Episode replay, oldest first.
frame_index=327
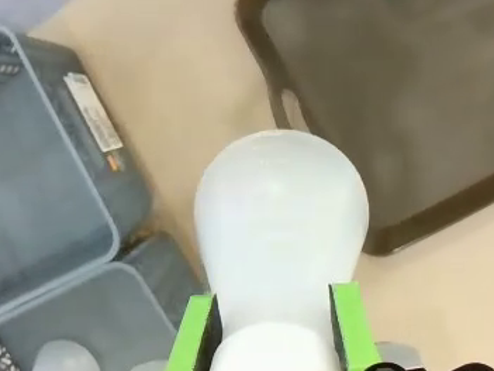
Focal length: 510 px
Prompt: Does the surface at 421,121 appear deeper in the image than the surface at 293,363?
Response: yes

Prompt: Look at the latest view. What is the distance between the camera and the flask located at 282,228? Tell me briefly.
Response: The flask located at 282,228 sits 17.8 cm from the camera.

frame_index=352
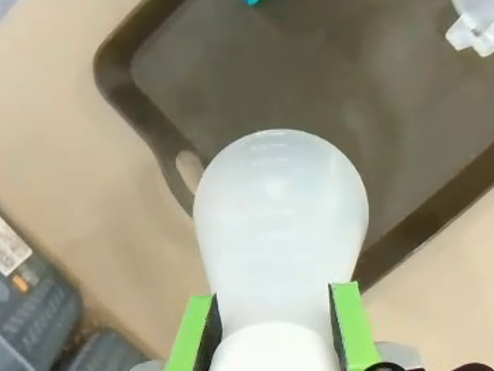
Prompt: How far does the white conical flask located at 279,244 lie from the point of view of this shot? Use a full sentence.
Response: In this image, the depth of the white conical flask located at 279,244 is roughly 17.0 cm.

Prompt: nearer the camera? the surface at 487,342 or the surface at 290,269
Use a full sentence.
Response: Between the surface at 487,342 and the surface at 290,269, the lens is nearest to the surface at 290,269.

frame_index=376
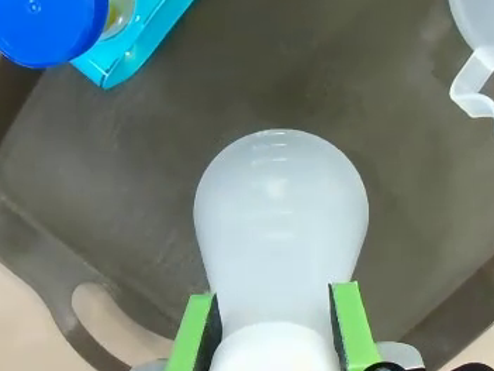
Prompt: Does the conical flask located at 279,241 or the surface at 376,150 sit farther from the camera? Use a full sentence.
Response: Of the conical flask located at 279,241 and the surface at 376,150, the more distant from the viewpoint is the surface at 376,150.

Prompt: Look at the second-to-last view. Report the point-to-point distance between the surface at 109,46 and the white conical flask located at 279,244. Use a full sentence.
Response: The Euclidean distance from the surface at 109,46 to the white conical flask located at 279,244 measures 26.1 cm.

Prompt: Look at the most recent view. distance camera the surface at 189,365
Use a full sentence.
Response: The z-distance from the camera to the surface at 189,365 is 11.6 cm.

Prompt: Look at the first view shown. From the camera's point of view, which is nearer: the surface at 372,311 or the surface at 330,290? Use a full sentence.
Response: From the camera's viewpoint, the closer of the surface at 372,311 and the surface at 330,290 is the surface at 330,290.

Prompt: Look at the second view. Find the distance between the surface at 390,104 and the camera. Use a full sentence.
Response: The distance between the lens and the surface at 390,104 is 38.9 cm.

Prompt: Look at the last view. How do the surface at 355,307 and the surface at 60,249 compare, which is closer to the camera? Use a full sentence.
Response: When the surface at 355,307 and the surface at 60,249 are compared by distance to the camera, the closer is the surface at 355,307.

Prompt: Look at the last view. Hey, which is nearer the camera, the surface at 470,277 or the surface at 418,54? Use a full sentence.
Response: Of the surface at 470,277 and the surface at 418,54, the shallower in depth is the surface at 418,54.

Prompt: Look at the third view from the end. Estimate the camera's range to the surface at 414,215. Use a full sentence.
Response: The range from the camera to the surface at 414,215 is 48.9 cm.

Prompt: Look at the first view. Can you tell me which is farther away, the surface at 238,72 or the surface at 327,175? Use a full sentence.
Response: Checking the surface at 238,72 against the surface at 327,175, the farther from the camera turns out to be the surface at 238,72.

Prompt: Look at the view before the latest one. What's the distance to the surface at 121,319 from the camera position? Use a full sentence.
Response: Looking through the camera, the surface at 121,319 is about 47.0 cm away.

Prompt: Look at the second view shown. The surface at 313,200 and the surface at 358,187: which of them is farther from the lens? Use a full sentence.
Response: Measured from the camera, the farther of the surface at 313,200 and the surface at 358,187 is the surface at 358,187.

